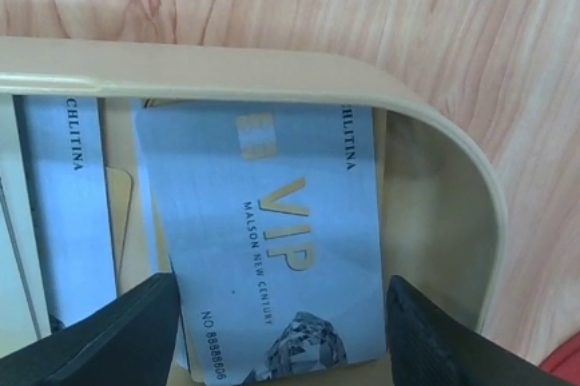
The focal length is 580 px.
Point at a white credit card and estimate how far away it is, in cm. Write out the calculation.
Position in the image: (58, 120)
Opposite edges: (34, 212), (107, 204)
Apparent size = √((107 - 34)² + (212 - 204)²) = 73 px
Physical size ≈ 1.8 cm
Distance = focal length × physical size / apparent size = 580 × 1.8 / 73 = 14.3 cm
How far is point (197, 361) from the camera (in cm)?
15.6
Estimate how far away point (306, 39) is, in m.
0.14
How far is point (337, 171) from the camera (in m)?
0.14
